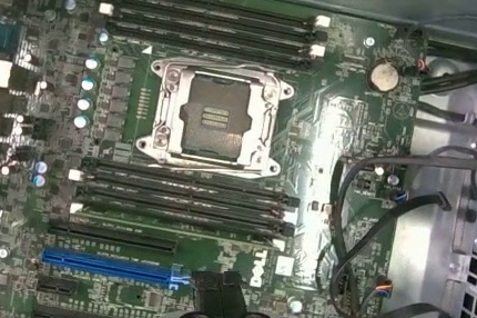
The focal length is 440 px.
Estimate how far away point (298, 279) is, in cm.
31.1
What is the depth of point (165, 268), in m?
0.309
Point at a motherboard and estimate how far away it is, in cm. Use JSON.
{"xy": [176, 119], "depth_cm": 30.5}
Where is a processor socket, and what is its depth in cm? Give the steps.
Pixel: (215, 113)
Endpoints: (156, 108), (275, 126)
Size in the image = sqrt((275 - 156)^2 + (126 - 108)^2) = 120 px
Real size ≈ 8.5 cm
Distance from the camera = focal length * real size / size in the image = 440 * 8.5 / 120 = 31.2 cm
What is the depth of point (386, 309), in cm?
32.4
